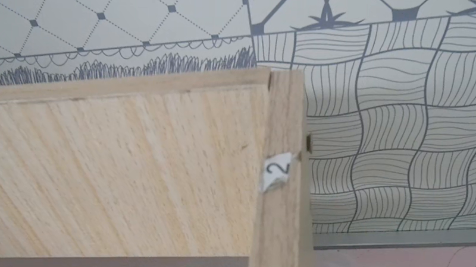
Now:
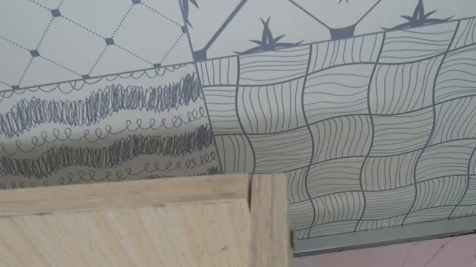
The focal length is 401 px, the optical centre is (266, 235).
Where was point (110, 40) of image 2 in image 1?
[172, 7]
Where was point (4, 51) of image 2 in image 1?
[73, 13]
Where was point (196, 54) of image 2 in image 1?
[253, 28]
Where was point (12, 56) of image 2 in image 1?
[80, 17]
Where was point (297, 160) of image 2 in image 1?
[345, 148]
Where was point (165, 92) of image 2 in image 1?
[220, 65]
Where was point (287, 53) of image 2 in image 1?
[345, 32]
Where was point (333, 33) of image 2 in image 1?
[395, 14]
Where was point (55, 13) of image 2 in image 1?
out of view
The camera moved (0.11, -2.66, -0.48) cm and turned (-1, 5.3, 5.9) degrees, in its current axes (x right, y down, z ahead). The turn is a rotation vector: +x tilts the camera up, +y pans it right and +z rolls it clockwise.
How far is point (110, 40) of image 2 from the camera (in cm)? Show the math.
Same point in image 1: (172, 7)
Lens distortion: small, but non-square pixels can throw off triangulation
Depth ≈ 35.9 cm
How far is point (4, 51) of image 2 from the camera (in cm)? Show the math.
Same point in image 1: (73, 13)
Lens distortion: small, but non-square pixels can throw off triangulation
Depth ≈ 36.1 cm
